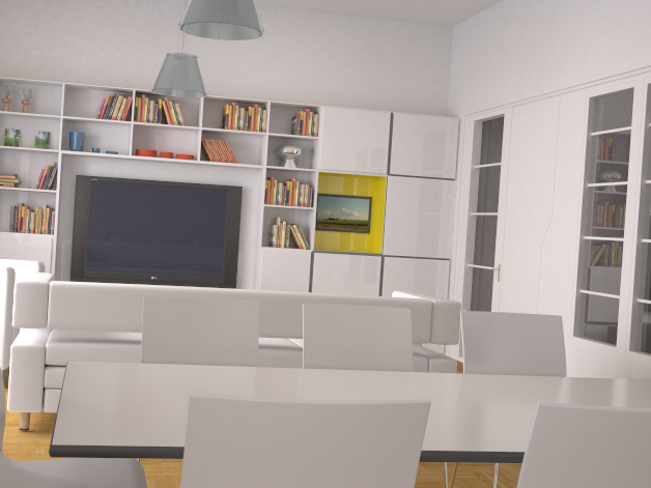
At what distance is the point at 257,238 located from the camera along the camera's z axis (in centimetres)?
927

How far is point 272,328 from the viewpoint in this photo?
5331 mm

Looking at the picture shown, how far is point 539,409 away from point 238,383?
1336 millimetres

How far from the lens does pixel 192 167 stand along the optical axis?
9267 mm

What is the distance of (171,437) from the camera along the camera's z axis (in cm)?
219

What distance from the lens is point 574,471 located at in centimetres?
192

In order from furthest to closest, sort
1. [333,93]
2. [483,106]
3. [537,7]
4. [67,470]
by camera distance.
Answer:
[333,93] → [483,106] → [537,7] → [67,470]

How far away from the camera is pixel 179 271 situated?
919cm

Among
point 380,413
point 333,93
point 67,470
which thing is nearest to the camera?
point 380,413

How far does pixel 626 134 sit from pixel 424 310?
228 centimetres

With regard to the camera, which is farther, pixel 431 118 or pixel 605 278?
pixel 431 118

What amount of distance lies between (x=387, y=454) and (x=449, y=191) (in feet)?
26.1

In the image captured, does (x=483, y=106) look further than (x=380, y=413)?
Yes

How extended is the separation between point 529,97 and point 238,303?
5000mm

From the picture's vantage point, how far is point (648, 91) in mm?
6434

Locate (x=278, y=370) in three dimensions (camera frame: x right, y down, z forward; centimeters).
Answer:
(-17, 46, 333)

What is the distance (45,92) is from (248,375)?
257 inches

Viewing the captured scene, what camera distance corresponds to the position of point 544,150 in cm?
781

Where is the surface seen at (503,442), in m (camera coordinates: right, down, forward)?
(0.46, 0.52, 2.41)

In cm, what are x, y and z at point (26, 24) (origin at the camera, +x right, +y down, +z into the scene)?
(-295, -217, 891)

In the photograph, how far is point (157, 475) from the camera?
4428 millimetres

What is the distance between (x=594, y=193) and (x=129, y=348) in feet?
12.6
